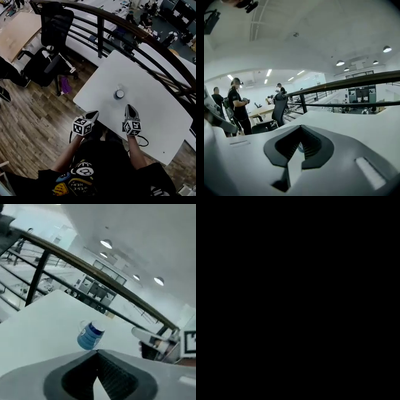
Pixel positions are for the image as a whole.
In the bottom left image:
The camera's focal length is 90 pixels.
The point at (40,273) and the cup @ (90,334): distance? Round it. Reply in plain English. -> Measured in 3D, the distance from the point at (40,273) to the cup @ (90,334) is 0.73 m.
Please identify which of the cup @ (90,334) and the point at (79,225) is nearest the camera. Reply in plain English. -> Between the cup @ (90,334) and the point at (79,225), the one more in the foreground is the cup @ (90,334).
depth from camera for the point at (43,341)
Round it. Reply in plain English. -> In this image, the depth of the point at (43,341) is roughly 0.24 m.
Can you estimate how far the point at (128,344) is from the point at (79,225)? Round it. Reply in plain English. -> The vector from the point at (79,225) to the point at (128,344) has a length of 4.80 m.
Say whether the point at (163,343) sits closer to the lens than the point at (64,330) does. -> yes
I wonder if the point at (40,273) is further away from the camera than the point at (128,344). -> yes
